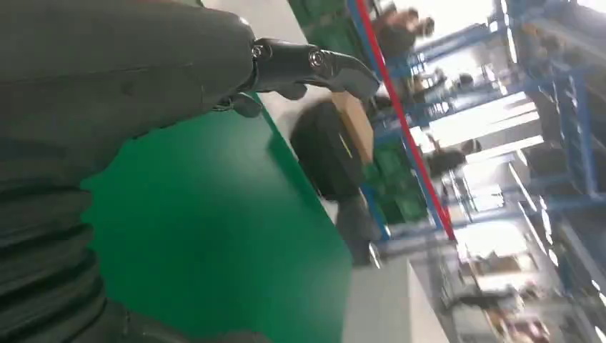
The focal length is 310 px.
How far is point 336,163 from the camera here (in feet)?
2.621

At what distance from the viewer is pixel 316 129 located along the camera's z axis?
0.779 metres

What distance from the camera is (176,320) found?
1.259 feet
